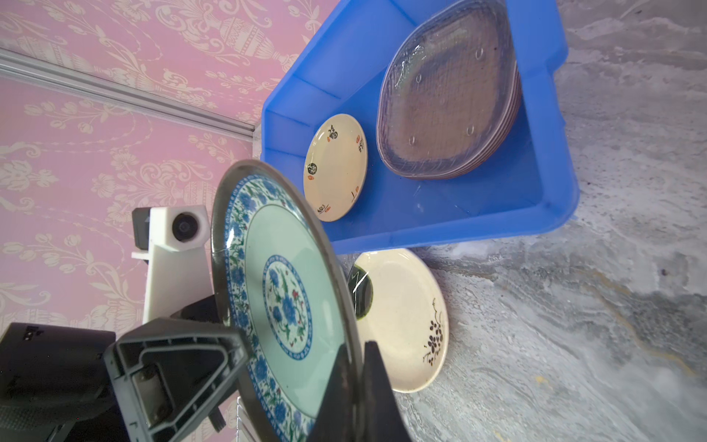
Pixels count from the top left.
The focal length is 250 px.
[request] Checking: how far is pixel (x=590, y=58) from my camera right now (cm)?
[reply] Maybe 18.4 cm.
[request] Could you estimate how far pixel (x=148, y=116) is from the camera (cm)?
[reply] 63.4 cm from the camera.
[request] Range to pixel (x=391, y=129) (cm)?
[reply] The depth is 28.4 cm.
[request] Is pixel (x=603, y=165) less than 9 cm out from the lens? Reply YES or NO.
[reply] NO.
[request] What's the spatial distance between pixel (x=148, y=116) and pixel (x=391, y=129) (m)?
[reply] Straight line: 0.684 m.
